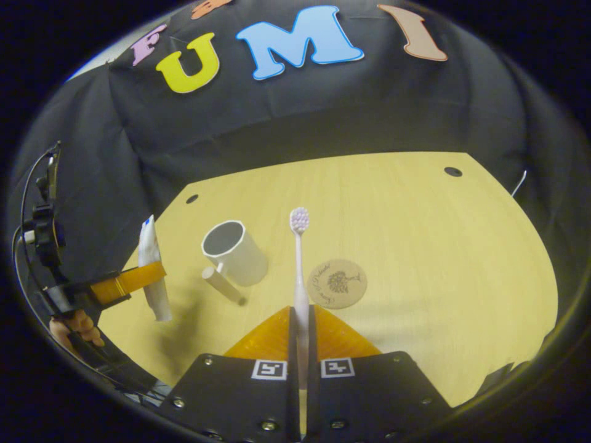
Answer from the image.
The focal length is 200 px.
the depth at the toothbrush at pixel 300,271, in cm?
16.2cm.
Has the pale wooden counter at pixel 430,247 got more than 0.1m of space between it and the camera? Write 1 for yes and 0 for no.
1
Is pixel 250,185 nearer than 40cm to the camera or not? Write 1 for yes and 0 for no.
0
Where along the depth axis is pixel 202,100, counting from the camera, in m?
0.581m.
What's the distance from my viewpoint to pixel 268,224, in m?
0.436m.
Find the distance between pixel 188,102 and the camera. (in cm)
59.1cm.
